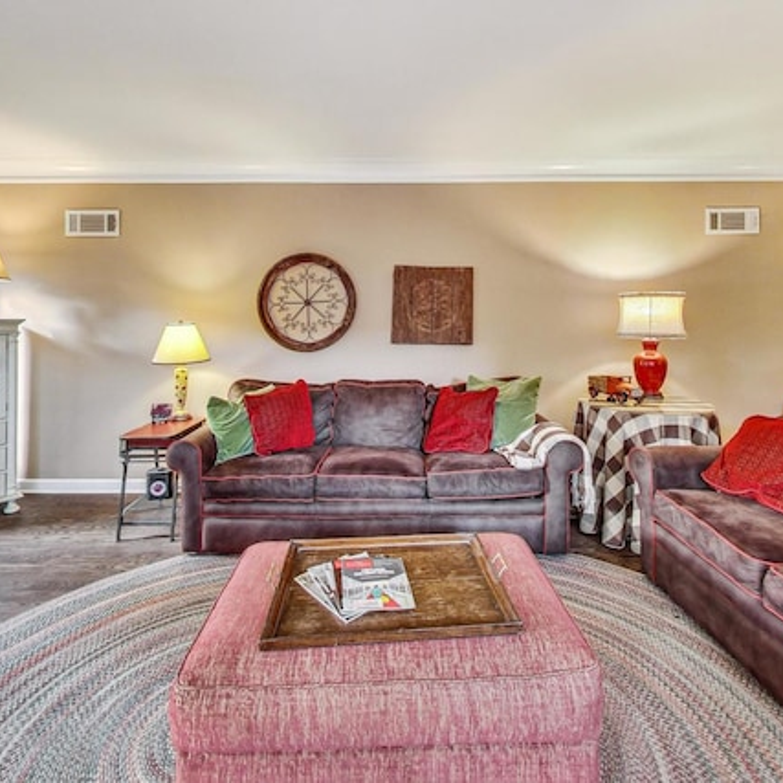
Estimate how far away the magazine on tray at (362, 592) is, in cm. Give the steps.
Opposite edges: (295, 582), (403, 561)
Physical span ≈ 34.3 cm
Span in the image = √((403 − 295)² + (582 − 561)²) = 110 px
Focal length ≈ 540 px
Depth = focal length × physical span ÷ span in the image = 540 × 34.3 ÷ 110 = 168.4 cm
